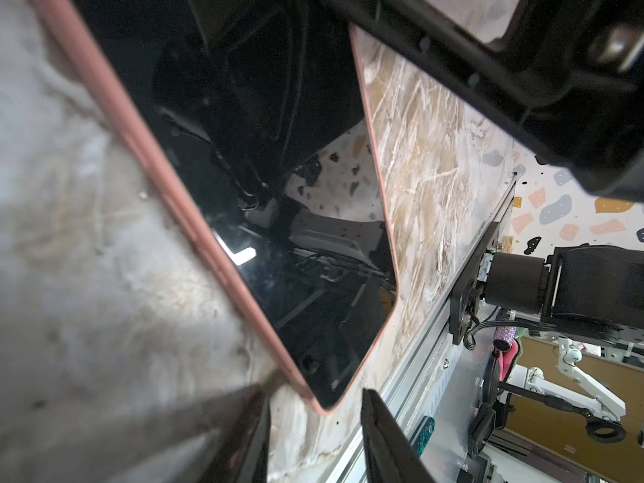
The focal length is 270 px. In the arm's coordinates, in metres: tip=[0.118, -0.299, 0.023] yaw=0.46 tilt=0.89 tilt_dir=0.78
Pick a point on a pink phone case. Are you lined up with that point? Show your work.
Pink phone case: pixel (168, 180)
Spot straight below the gripper: (298, 401)
Error right in the image ≈ -0.038 m
Error up in the image ≈ 0.072 m
Image right, in the arm's axes = (cos(yaw), sin(yaw)) = (cos(0.46), sin(0.46)) = (0.896, 0.444)
Image up, in the arm's axes = (-sin(yaw), cos(yaw)) = (-0.444, 0.896)
Move = error right * image right + error up * image up = -0.038 * (0.896, 0.444) + 0.072 * (-0.444, 0.896) = (-0.066, 0.048) m
Target = tip + move = (0.118, -0.299) + (-0.066, 0.048) = (0.052, -0.251) m
Distance to move = sqrt((-0.066)^2 + 0.048^2) = 0.082 m
Lined up (within 0.02 m)? 0.082 >= 0.02, so no
